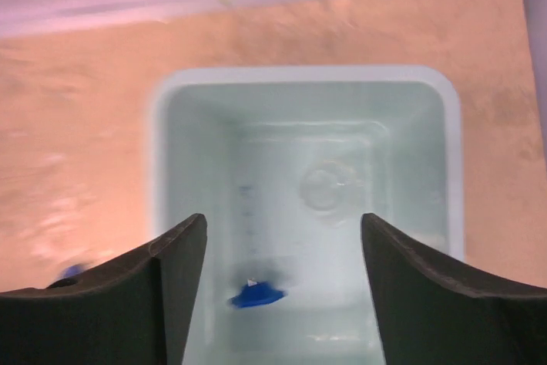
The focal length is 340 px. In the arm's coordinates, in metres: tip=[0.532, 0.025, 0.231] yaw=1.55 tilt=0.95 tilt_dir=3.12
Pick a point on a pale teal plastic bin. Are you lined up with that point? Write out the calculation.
Pale teal plastic bin: at (300, 74)
Going straight down, the gripper lands at: (285, 210)
Gap right in the picture ≈ 0.011 m
Gap up in the picture ≈ 0.096 m
Picture right, in the arm's axes = (cos(yaw), sin(yaw)) = (cos(1.55), sin(1.55)) = (0.021, 1.000)
Picture up, in the arm's axes = (-sin(yaw), cos(yaw)) = (-1.000, 0.021)
Move = gap right · picture right + gap up · picture up = 0.011 · (0.021, 1.000) + 0.096 · (-1.000, 0.021) = (-0.096, 0.013) m
Goal = tip + move = (0.532, 0.025) + (-0.096, 0.013) = (0.436, 0.038) m
Length of the move = √((-0.096)² + 0.013²) = 0.097 m
Lined up (within 0.02 m)? 0.097 ≥ 0.02, so no
